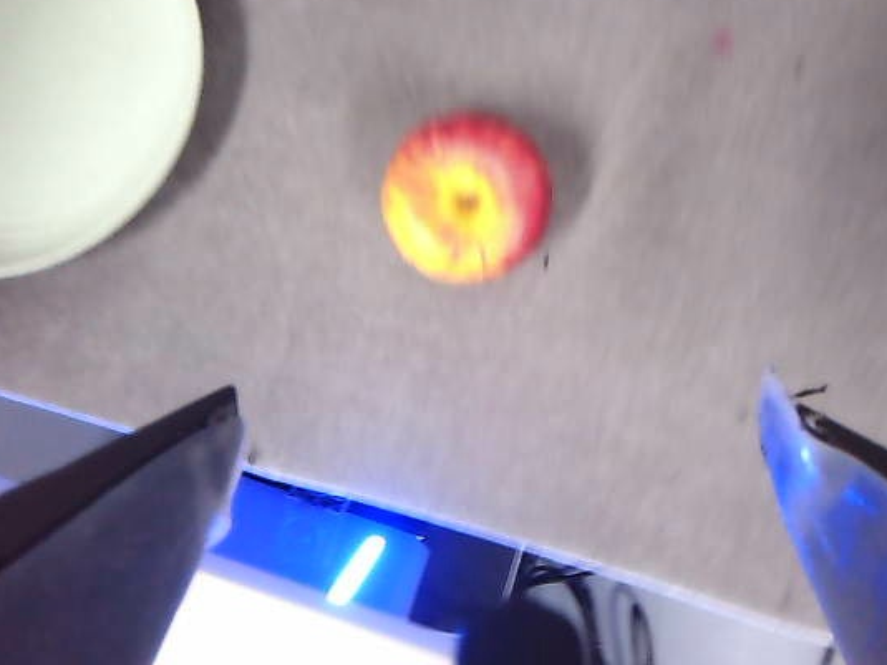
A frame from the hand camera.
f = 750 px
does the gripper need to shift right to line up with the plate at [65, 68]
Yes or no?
no
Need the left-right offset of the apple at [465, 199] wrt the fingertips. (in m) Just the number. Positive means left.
0.017
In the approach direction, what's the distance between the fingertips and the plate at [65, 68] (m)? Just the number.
0.258
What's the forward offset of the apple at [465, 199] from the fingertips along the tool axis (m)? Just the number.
0.165
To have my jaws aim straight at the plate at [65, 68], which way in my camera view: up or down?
up
